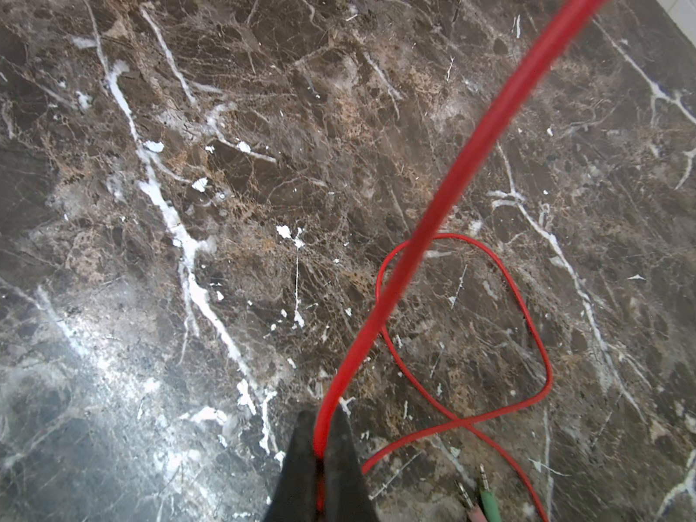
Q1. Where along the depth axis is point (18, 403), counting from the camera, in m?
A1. 0.142

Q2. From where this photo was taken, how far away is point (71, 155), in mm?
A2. 170

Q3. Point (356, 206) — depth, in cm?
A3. 21.5

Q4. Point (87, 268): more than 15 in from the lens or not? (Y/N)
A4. N

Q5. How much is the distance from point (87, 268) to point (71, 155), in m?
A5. 0.071

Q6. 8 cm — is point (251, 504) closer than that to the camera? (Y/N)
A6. N

